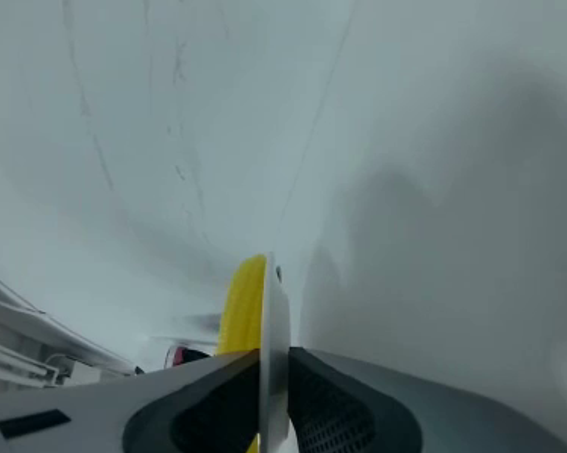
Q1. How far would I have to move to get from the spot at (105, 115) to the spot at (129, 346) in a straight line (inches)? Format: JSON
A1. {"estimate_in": 79.2}

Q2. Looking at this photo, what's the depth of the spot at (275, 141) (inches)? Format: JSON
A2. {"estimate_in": 11.8}

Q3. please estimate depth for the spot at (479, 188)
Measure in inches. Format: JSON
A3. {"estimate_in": 2.6}

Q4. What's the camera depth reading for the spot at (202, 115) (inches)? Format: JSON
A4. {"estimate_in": 10.6}

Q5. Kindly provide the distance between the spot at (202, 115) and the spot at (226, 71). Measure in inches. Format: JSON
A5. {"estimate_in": 2.6}

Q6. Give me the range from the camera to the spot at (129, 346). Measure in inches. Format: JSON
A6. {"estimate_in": 60.8}

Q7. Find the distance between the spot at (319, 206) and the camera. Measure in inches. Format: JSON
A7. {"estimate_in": 9.1}

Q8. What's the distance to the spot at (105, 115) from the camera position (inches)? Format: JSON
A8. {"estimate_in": 10.0}

